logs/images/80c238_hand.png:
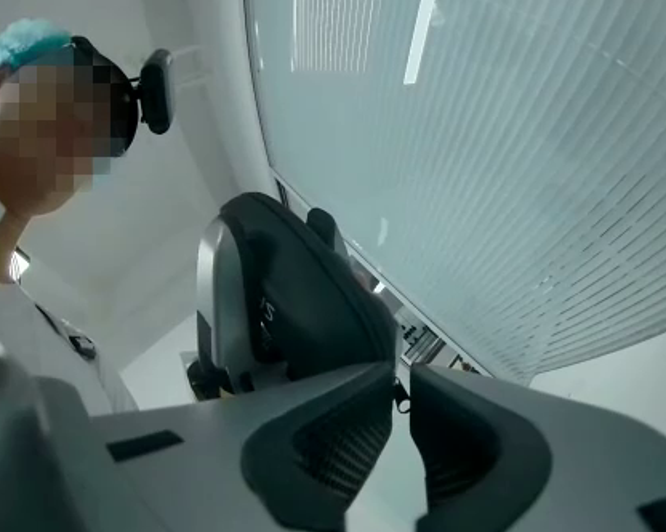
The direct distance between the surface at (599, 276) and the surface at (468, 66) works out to 45.0 cm.
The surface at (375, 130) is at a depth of 55.6 cm.
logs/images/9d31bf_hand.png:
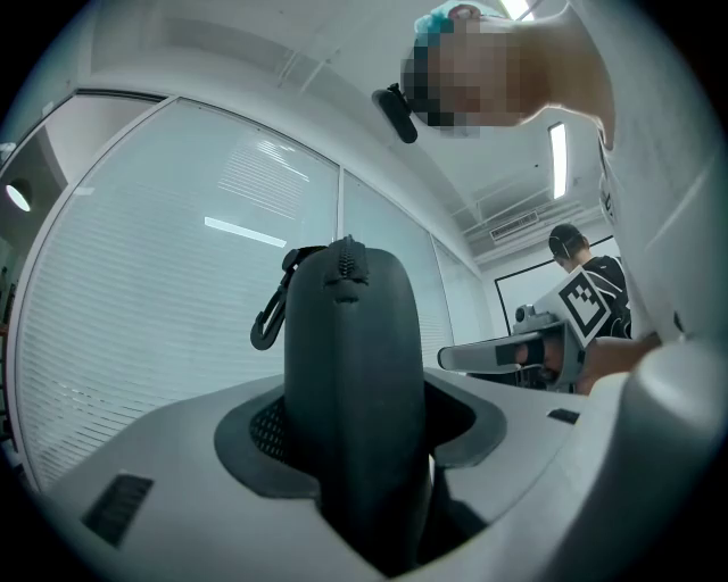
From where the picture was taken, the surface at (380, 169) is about 135.5 cm away.
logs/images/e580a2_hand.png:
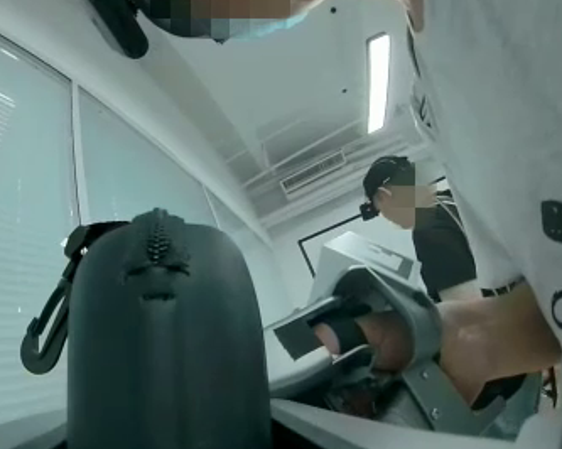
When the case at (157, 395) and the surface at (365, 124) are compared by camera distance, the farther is the surface at (365, 124).
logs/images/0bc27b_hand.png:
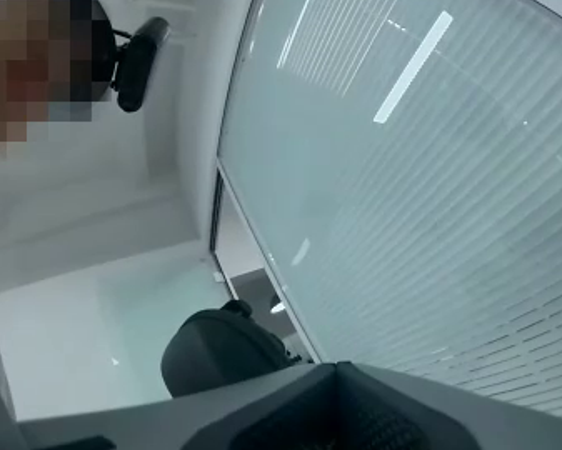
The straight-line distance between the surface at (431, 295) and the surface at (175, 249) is 201.5 cm.
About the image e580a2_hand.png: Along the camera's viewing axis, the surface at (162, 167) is 124.5 cm out.
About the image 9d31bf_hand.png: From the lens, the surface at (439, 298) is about 135.7 cm away.
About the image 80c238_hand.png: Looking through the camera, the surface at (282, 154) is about 113.7 cm away.
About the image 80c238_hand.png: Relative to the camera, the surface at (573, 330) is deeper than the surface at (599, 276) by 10.3 cm.
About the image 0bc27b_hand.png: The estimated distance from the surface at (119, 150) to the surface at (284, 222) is 203.0 cm.
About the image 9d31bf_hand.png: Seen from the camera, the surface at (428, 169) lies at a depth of 195.8 cm.
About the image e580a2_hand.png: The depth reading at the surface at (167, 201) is 110.9 cm.
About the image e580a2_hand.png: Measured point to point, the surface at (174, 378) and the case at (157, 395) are 0.6 cm apart.
